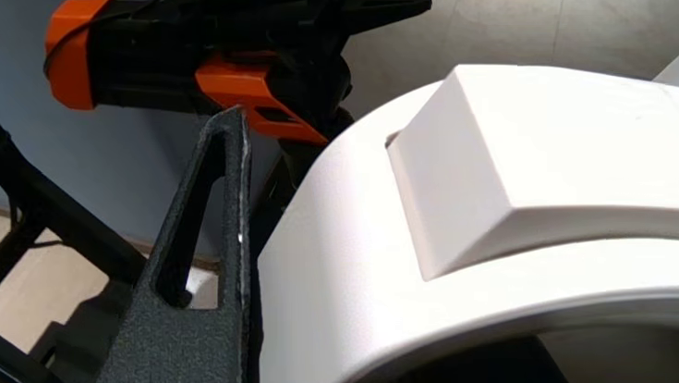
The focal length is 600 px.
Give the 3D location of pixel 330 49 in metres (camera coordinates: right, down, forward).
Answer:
(-0.008, -0.128, 0.532)

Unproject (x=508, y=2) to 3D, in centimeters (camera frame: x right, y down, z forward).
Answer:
(59.9, -67.6, 217.2)

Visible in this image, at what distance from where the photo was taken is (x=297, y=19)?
521 millimetres

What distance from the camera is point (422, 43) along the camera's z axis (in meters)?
2.086

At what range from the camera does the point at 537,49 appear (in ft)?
6.417

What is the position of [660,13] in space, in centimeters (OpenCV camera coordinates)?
(101.2, -56.8, 199.3)

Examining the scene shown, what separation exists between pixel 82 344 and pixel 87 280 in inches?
55.30

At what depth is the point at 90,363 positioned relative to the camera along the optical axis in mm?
324

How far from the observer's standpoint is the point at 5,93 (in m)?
1.135

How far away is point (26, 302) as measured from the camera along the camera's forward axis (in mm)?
1602

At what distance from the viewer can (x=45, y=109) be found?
1135 millimetres

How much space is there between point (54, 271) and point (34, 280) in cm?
6.4

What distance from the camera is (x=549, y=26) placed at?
203.5 cm

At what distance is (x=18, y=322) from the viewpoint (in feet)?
5.039
